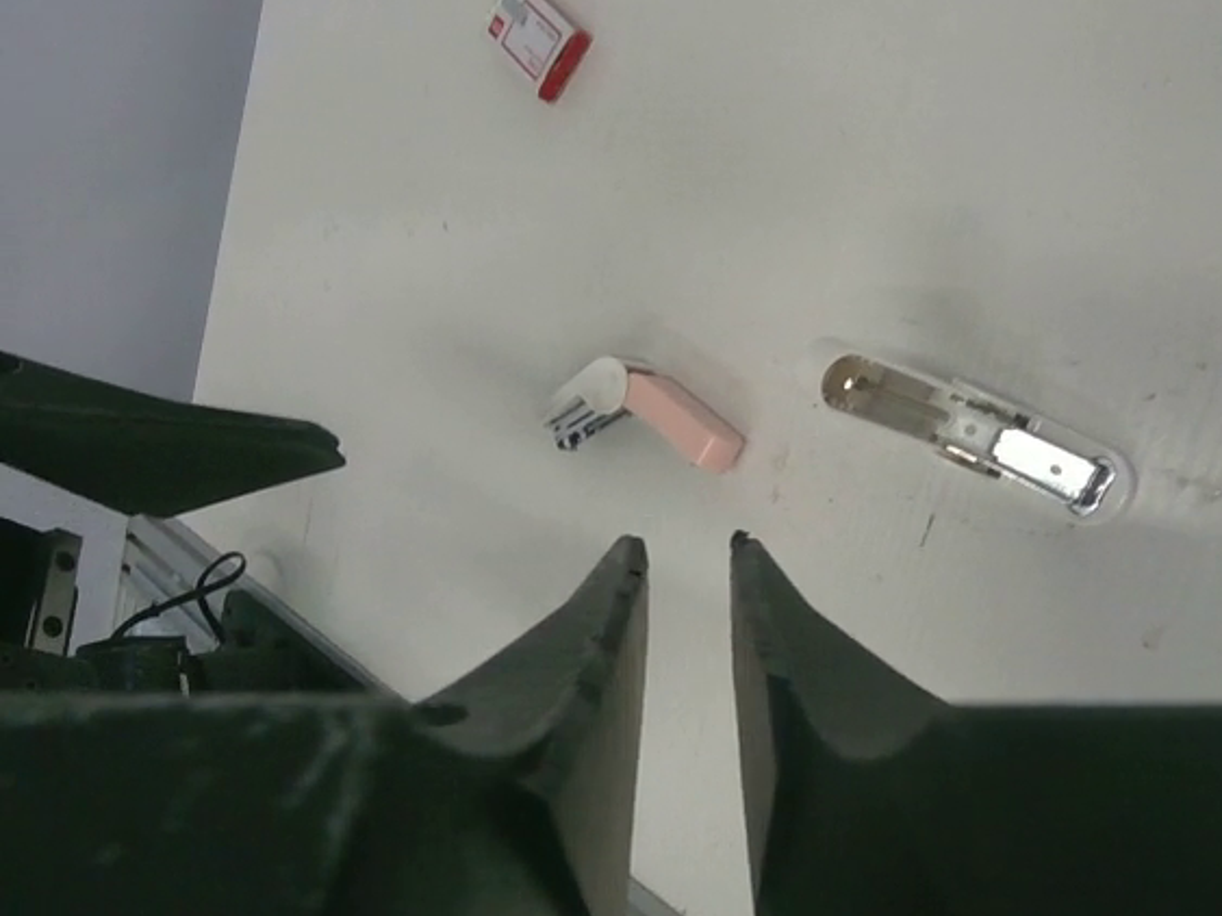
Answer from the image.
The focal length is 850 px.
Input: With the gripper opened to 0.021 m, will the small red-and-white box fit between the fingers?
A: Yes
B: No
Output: B
